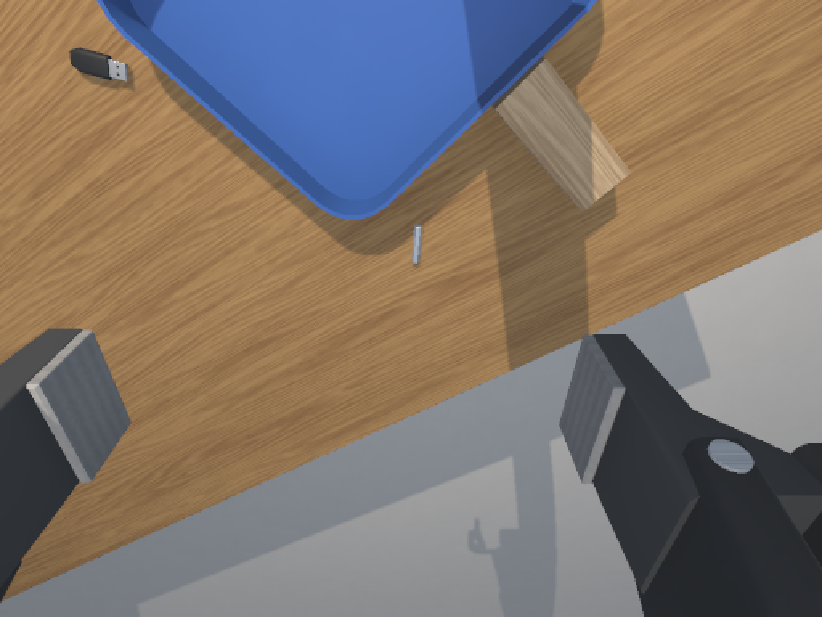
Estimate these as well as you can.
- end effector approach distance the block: 29.3 cm
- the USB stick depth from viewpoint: 33.8 cm
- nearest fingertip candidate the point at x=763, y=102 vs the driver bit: the driver bit
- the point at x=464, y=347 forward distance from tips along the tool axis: 33.4 cm
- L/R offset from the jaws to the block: 13.0 cm right
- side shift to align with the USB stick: 21.5 cm left
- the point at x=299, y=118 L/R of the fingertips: left
